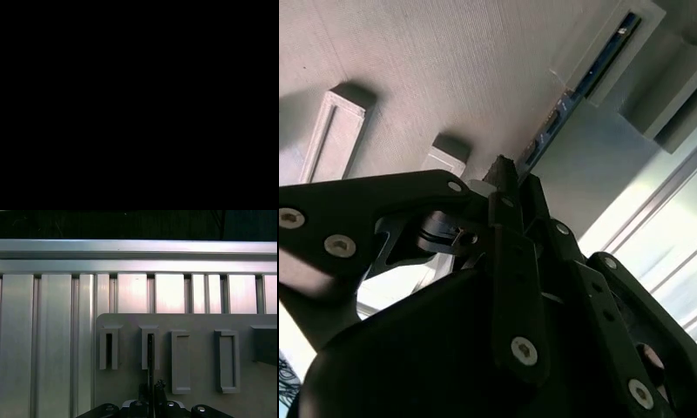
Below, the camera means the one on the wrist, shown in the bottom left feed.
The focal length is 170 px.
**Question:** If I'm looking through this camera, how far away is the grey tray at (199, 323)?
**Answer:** ~17.4 cm.

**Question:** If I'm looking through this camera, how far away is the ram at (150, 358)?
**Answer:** ~15.0 cm.

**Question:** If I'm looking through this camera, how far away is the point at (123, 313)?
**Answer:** ~17.2 cm.

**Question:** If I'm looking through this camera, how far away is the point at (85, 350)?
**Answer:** ~17.4 cm.

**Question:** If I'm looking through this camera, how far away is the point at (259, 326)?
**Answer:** ~17.6 cm.

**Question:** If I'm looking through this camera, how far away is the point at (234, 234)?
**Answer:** ~105.4 cm.

